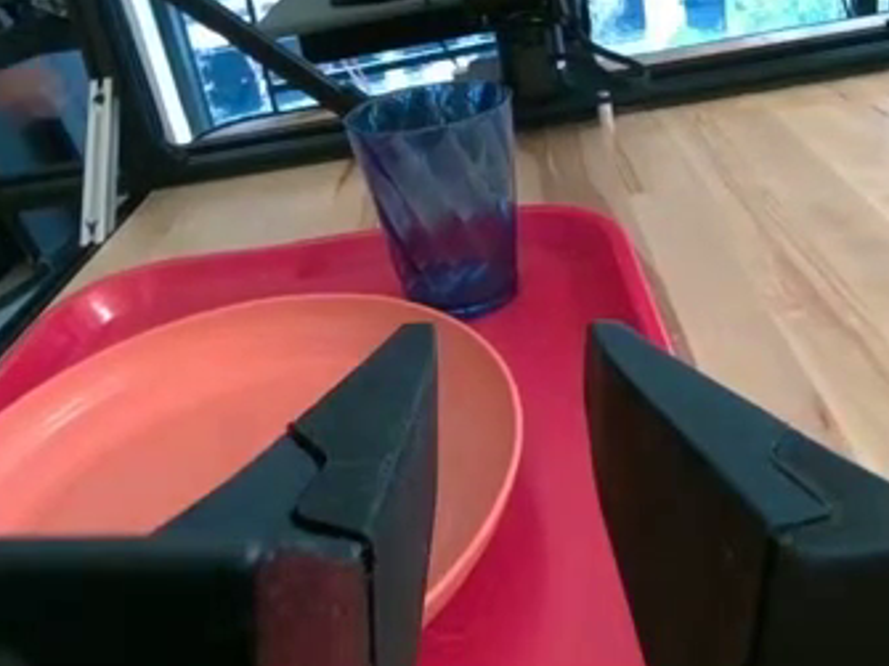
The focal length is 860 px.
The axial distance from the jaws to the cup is 0.314 meters.
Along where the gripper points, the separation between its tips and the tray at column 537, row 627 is 0.122 meters.
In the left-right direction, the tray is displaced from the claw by 0.023 meters right.
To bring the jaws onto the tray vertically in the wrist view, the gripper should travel 0.173 meters down.
